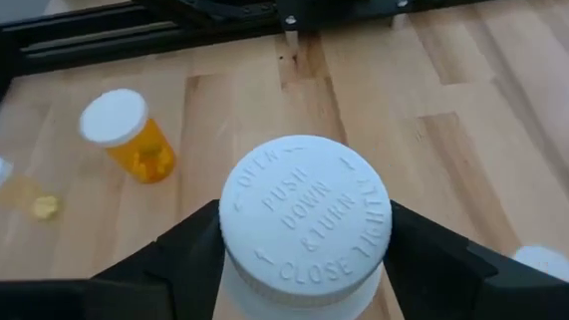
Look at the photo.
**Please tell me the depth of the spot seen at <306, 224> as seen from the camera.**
Approximately 0.091 m.

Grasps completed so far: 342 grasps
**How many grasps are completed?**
342 grasps

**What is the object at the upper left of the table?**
An orange pill bottle with a white lid

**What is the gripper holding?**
It is holding a container with a round white push-down-and-turn cap.

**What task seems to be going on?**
The robot seems to be handling a medicine container, perhaps to open or move it.

